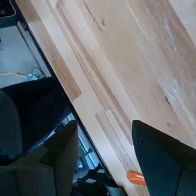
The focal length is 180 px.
1. How far does the arm still need to advance before the fingertips are even with the orange handle seen at column 135, row 177?
[1] 4.0 inches [2] 2.2 inches
[1]
2. Which horizontal and vertical shift centers the end effector on the orange handle seen at column 135, row 177?
[1] 2.1 inches right; 5.5 inches down [2] 2.1 inches left; 5.5 inches up [3] 2.1 inches right; 5.5 inches up [4] 2.1 inches left; 5.5 inches down
[1]
